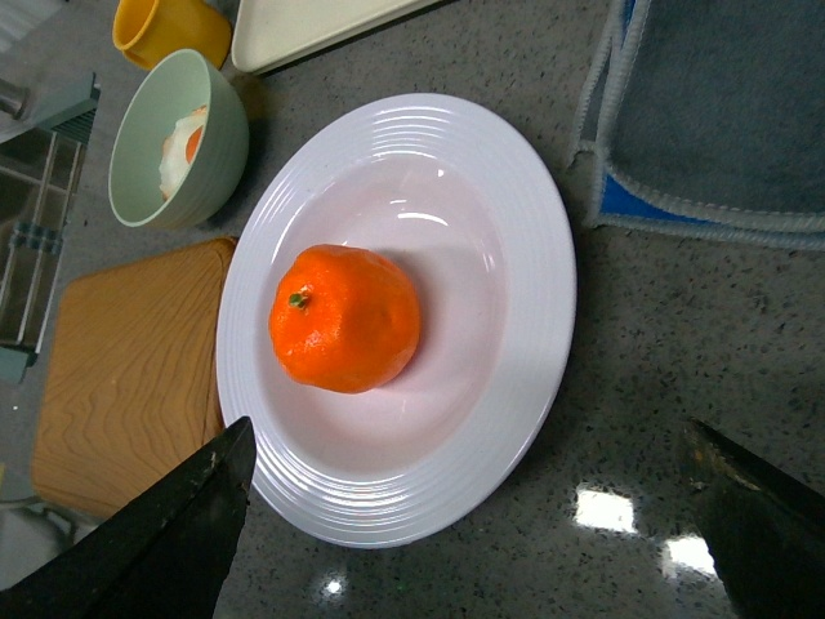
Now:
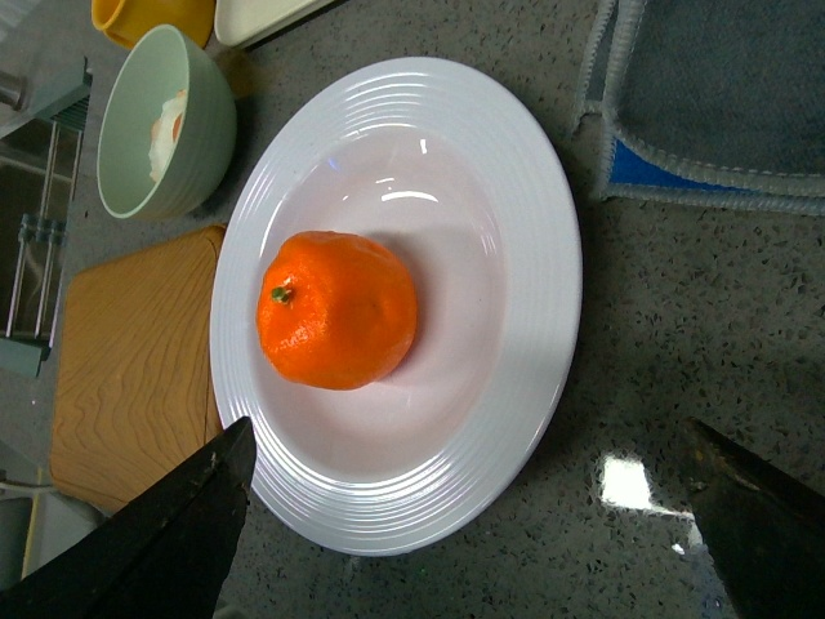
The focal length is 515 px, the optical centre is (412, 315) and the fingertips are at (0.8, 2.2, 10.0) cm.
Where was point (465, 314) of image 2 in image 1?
[466, 326]
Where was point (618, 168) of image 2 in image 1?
[607, 200]
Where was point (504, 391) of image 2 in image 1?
[502, 395]
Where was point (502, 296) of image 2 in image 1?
[502, 310]
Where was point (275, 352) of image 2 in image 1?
[288, 354]
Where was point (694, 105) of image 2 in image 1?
[674, 148]
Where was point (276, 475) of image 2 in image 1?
[277, 472]
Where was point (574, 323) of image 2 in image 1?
[567, 336]
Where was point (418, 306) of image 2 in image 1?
[421, 318]
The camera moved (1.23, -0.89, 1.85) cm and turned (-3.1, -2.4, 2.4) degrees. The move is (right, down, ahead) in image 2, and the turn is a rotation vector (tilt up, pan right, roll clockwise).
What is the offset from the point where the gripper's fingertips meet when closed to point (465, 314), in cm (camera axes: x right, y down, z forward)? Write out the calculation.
Match in image 1: (466, 326)
Lens distortion: small
Corrected for the turn = (466, 326) rotated by (3.1, 2.4, -2.4) degrees = (488, 295)
Parallax in x = 488 − 465 = 23 px
Pixels from centre = 488 − 412 = 76 px
Depth = (focal length × move right − pixels from centre × move ahead) / parallax = (515 × 1.23 − 76 × 1.85) / 23 = (633.45 − 140.6) / 23 = 492.85 / 23 = 21.4 cm
Right of the camera = (x − centre x) × depth / focal length = (465 − 412) × 21.4 / 515 = 2.2 cm
Down from the camera = (y − centre y) × depth / focal length = (314 − 315) × 21.4 / 515 = 0.0 cm
Offset = (right, down, depth) − fingertips = (2.2, 0.0, 21.4) − (0.8, 2.2, 10.0) = (1.4, -2.2, 11.4) cm
Is that point where the fingertips would close? no
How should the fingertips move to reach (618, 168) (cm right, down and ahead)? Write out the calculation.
Match in image 1: (607, 200)
Lens distortion: small, but there's too little parallax to triangulate reliably
Depth by eye ≈ 18.8 cm
Right of the camera = (x − centre x) × depth / focal length = (618 − 412) × 18.8 / 515 = 7.5 cm
Down from the camera = (y − centre y) × depth / focal length = (168 − 315) × 18.8 / 515 = -5.4 cm
Offset = (right, down, depth) − fingertips = (7.5, -5.4, 18.8) − (0.8, 2.2, 10.0) = (6.7, -7.6, 8.8) cm
Is that point where the fingertips would close? no
